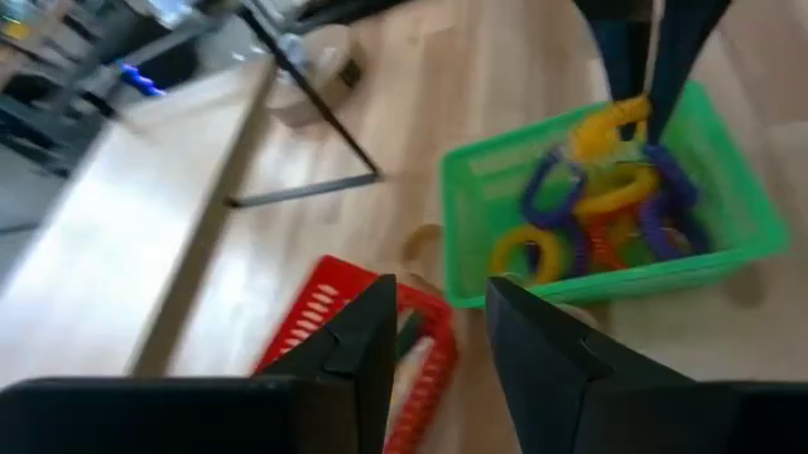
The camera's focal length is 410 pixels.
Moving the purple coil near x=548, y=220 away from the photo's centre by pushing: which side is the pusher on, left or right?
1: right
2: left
2
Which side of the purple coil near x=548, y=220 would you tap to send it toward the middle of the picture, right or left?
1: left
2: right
2
